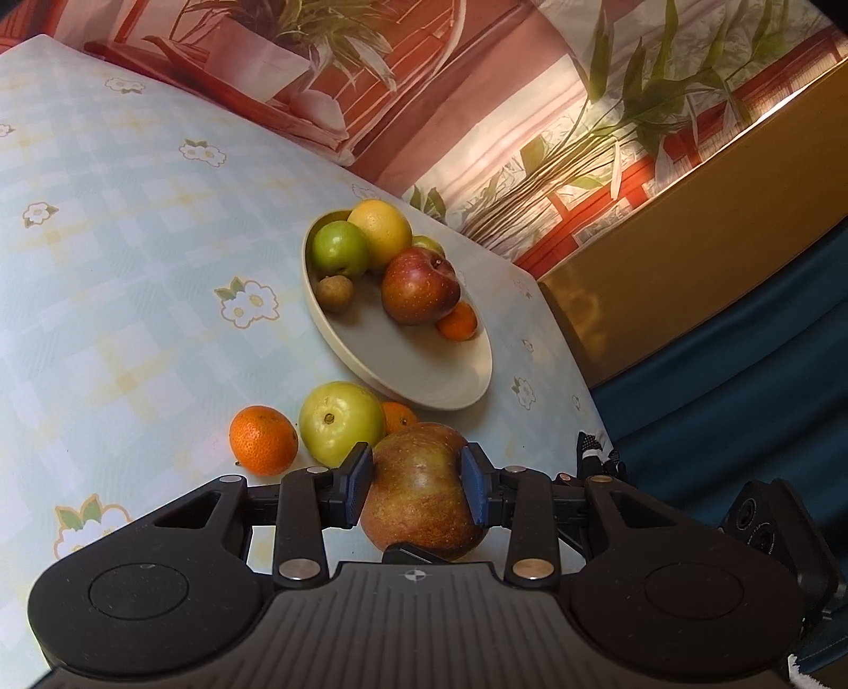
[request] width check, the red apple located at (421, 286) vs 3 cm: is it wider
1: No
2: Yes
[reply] 2
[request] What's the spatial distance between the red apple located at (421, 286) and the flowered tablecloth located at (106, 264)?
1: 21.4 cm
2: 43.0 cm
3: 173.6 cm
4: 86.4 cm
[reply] 1
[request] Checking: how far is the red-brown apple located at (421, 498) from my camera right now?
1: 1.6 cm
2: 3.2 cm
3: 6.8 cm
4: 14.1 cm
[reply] 4
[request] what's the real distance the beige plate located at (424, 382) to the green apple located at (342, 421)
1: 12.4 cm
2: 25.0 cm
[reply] 1
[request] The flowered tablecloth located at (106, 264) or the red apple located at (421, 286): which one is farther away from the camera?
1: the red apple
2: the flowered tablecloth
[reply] 1
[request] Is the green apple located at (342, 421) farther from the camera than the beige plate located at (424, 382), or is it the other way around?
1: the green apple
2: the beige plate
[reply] 2
